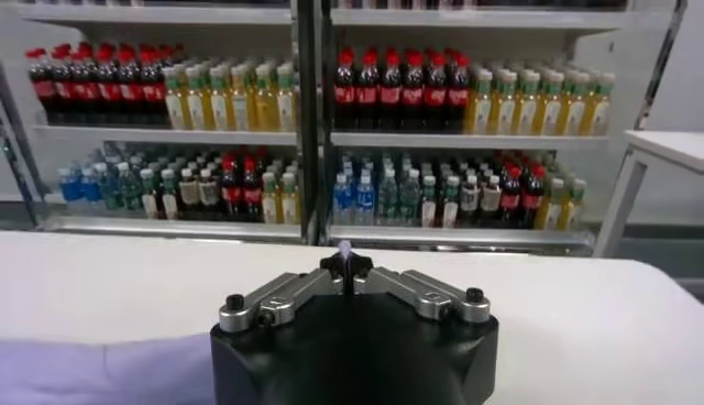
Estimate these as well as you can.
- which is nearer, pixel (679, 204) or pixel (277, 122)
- pixel (277, 122)
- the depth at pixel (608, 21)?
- 1.05 m
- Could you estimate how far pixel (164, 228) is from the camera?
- 1.25 m
